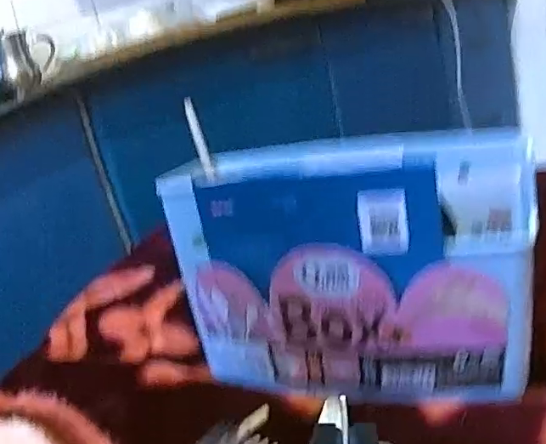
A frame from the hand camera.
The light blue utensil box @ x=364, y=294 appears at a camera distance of 23.2cm.
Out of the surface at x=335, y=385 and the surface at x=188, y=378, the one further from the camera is the surface at x=188, y=378.
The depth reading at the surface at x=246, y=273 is 25.7cm.
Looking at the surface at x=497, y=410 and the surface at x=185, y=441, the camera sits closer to the surface at x=497, y=410.
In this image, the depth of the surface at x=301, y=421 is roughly 24.9cm.
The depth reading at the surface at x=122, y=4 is 120.0cm.
